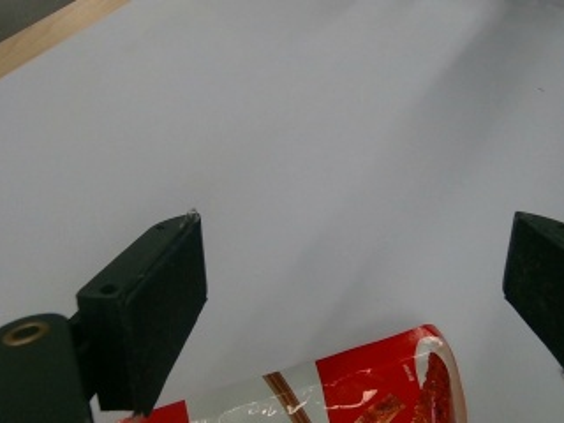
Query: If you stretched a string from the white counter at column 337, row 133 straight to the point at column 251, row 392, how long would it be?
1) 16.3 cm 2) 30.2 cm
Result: 1
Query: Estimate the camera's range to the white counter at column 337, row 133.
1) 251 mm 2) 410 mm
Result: 1
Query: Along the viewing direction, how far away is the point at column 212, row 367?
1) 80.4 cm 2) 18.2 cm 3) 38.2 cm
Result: 2
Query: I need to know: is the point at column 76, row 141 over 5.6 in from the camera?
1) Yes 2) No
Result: 1
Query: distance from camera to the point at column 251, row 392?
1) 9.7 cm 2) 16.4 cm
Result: 2
